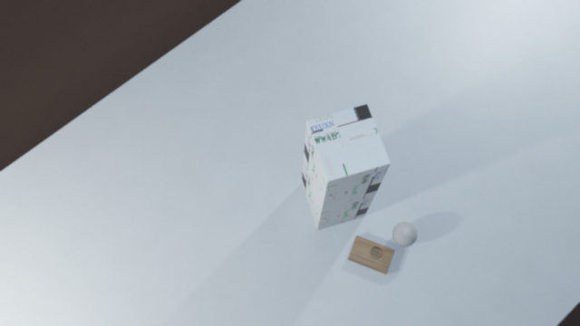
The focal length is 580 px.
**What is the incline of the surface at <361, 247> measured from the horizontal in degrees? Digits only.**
0

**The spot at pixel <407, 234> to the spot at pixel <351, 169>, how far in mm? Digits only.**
245

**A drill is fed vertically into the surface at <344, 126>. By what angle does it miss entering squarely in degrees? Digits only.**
0

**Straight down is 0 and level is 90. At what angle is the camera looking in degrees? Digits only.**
20

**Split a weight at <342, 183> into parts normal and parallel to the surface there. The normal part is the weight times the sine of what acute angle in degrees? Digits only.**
0

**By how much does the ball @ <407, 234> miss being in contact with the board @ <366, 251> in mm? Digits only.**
10

